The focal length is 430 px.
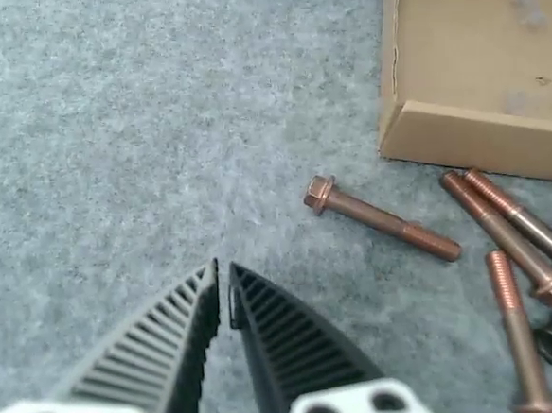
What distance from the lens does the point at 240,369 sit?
159 millimetres

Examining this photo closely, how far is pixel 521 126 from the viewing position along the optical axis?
166mm

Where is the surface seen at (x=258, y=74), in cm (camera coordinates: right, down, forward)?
(-0.9, -6.5, 20.9)

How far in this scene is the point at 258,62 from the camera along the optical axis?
0.695ft

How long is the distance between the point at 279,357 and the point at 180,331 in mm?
24

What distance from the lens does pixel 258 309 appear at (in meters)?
0.107

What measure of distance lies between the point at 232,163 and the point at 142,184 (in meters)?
0.041

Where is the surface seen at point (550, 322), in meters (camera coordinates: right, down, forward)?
(0.109, 0.046, 0.171)

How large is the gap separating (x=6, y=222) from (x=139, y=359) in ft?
0.435

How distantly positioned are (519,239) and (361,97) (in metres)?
0.094

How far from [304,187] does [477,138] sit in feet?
0.242

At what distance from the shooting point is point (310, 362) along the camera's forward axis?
0.086 metres

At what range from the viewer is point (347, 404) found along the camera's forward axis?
72 mm

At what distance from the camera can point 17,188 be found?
0.188 m

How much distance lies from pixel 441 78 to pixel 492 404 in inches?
5.87

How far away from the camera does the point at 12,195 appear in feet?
0.613

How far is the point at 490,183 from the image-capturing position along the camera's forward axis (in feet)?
0.622

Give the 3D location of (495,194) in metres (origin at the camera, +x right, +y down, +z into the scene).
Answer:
(0.095, -0.005, 0.187)
